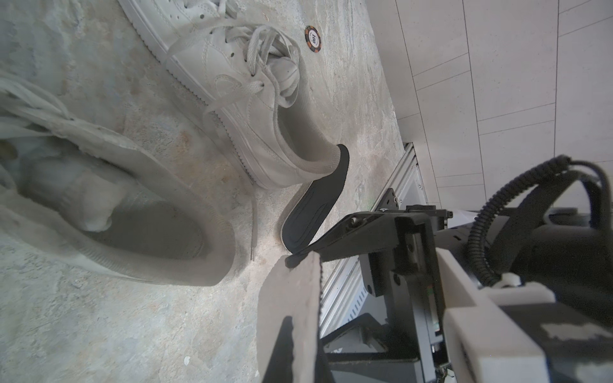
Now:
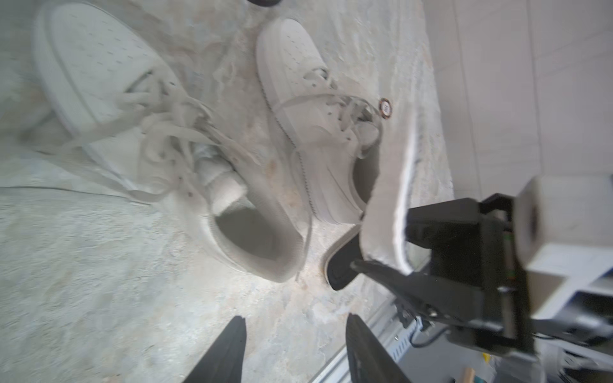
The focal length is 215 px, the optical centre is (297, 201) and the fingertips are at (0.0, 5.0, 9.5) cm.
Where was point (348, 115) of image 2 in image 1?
[255, 51]
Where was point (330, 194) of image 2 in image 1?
[263, 157]
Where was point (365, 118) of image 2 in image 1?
[281, 54]
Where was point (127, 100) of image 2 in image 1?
out of view
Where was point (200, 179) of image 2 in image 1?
[42, 191]
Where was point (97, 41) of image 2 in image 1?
out of view
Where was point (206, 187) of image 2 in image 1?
[60, 199]
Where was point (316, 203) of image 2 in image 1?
[252, 170]
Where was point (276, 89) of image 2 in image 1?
[154, 31]
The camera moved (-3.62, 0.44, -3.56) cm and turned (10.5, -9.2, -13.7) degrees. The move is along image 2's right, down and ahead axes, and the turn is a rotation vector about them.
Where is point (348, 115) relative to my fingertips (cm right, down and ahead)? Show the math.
In image 1: (255, 51)
Lens distortion: small, but non-square pixels can throw off triangulation
Depth by eye ~ 23.6 cm
Right of the camera ~ 5.6 cm
Down from the camera ~ -8.9 cm
From the fingertips = (right, down, depth) - fingertips = (5.6, -8.9, 23.6) - (0.0, 5.0, 9.5) = (5.6, -13.9, 14.1) cm
Between the fingers? no
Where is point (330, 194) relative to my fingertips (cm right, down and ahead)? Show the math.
In image 1: (263, 157)
Lens distortion: small
Without the rotation = (263, 157) rotated by (-10.5, 9.2, 13.7) degrees = (304, 194)
Shift in x = 304 - 330 = -26 px
Pixels from centre = 304 - 297 = 7 px
Depth = (focal length * move right - pixels from centre * move ahead) / shift = (215 * (-3.62) - 7 * (-3.56)) / (-26) = (-778.3 - (-24.92)) / (-26) = -753.38 / (-26) = 29.0 cm
Right of the camera ~ 4.5 cm
Down from the camera ~ -0.8 cm
From the fingertips = (right, down, depth) - fingertips = (4.5, -0.8, 29.0) - (0.0, 5.0, 9.5) = (4.5, -5.8, 19.5) cm
Between the fingers? no
